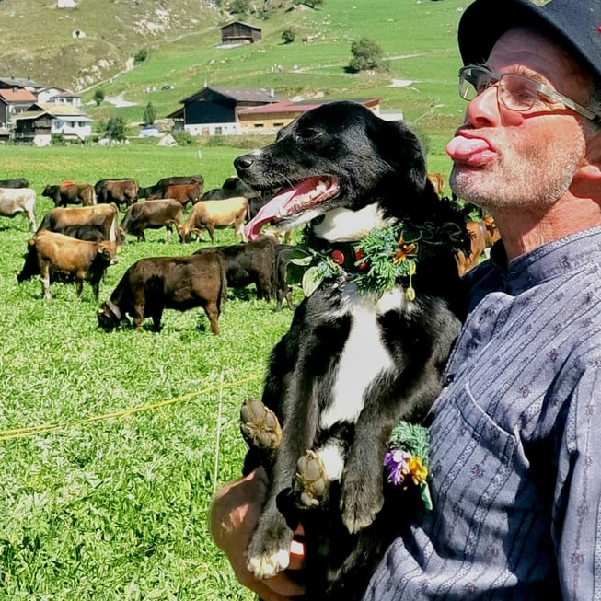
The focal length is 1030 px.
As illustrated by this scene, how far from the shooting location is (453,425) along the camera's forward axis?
2.31 meters

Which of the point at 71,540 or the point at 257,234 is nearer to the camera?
the point at 257,234

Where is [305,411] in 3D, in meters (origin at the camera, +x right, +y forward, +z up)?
(0.01, 3.06, -0.33)

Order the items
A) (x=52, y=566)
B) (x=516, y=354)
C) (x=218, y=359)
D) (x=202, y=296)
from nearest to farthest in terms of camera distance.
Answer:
(x=516, y=354) < (x=52, y=566) < (x=218, y=359) < (x=202, y=296)

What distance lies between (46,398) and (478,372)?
10172 mm

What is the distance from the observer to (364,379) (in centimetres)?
304

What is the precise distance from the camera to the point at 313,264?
3.37 m

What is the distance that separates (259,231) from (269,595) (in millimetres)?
1121

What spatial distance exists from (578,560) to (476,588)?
10.7 inches

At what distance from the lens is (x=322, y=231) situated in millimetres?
3481

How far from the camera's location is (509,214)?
2.44m

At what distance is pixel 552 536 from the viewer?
2074mm

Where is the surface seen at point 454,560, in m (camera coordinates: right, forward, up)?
(0.33, 2.24, -0.56)

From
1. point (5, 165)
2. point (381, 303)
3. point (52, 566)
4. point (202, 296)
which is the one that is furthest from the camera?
point (5, 165)

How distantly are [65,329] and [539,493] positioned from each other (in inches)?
643

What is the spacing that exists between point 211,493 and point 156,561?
1.17 metres

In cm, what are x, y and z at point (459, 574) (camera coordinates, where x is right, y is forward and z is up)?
(34, 221, -58)

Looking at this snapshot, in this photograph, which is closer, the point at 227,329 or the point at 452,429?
the point at 452,429

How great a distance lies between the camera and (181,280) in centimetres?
1828

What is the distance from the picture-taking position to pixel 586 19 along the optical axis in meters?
2.31

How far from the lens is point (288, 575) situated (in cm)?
287

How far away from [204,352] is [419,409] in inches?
511

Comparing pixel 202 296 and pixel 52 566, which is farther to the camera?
pixel 202 296
